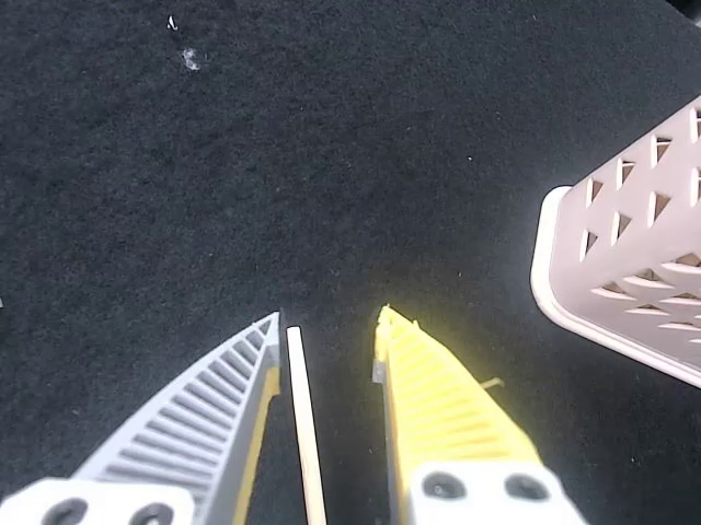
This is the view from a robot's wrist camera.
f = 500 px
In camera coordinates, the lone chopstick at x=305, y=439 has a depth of 17 cm.
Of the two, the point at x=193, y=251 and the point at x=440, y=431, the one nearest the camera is the point at x=440, y=431.
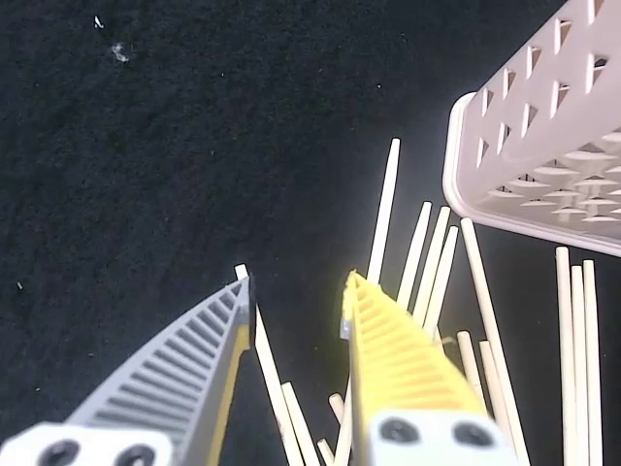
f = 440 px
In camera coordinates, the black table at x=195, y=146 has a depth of 22 cm.
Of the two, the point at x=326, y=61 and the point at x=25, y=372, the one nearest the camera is the point at x=25, y=372.
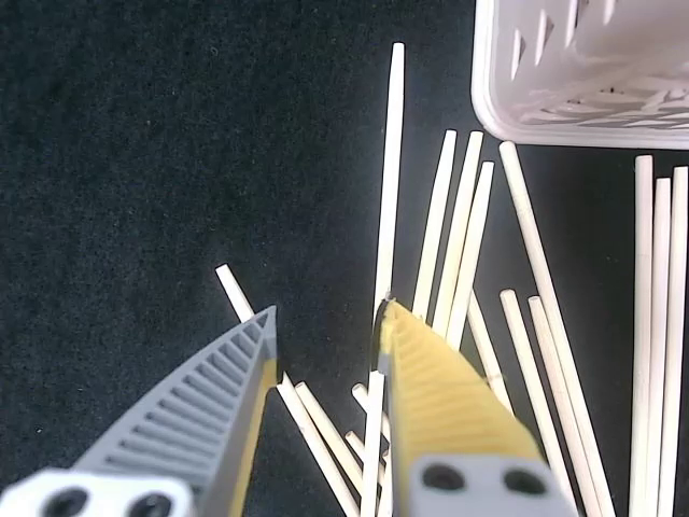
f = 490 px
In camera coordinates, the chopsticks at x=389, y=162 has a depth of 18 cm.
